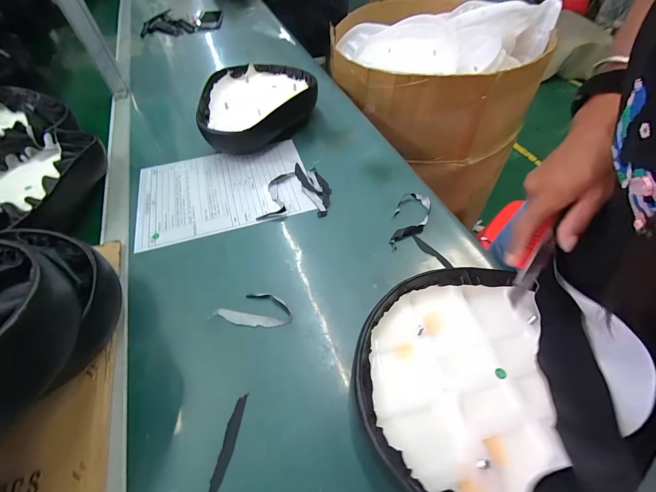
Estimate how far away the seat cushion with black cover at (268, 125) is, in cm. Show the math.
Endpoints: (197, 107), (314, 107)
Actual size: about 24.7 cm
Apparent size = 314 - 197 = 117 px
Focal length: about 300 px
Depth = focal length * actual size / apparent size = 300 * 24.7 / 117 = 63.3 cm
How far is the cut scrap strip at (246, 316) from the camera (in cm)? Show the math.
Endpoints: (212, 313), (292, 315)
Actual size: about 10.3 cm
Apparent size = sqrt((292 - 212)^2 + (315 - 313)^2) = 80 px
Depth = focal length * actual size / apparent size = 300 * 10.3 / 80 = 38.6 cm
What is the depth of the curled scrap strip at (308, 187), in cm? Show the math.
Endpoints: (256, 220), (331, 190)
Actual size: about 14.0 cm
Apparent size = sqrt((331 - 256)^2 + (220 - 190)^2) = 81 px
Depth = focal length * actual size / apparent size = 300 * 14.0 / 81 = 51.9 cm
